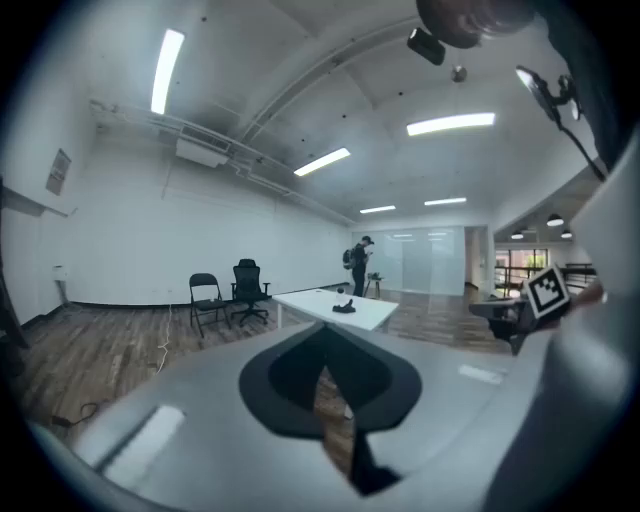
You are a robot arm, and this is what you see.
<question>Please report the distance between the lens and the cloth at (344, 308). (in metres) Tell me briefly.</question>
<answer>Somewhere near 0.91m.</answer>
<question>Please report the distance between the lens and pixel (251, 182). (in metres) Tell me briefly.</question>
<answer>Somewhere near 3.12m.</answer>
<question>Please report the distance between the lens and the table at (372, 314). (in metres) Tell me briefly.</question>
<answer>Somewhere near 0.88m.</answer>
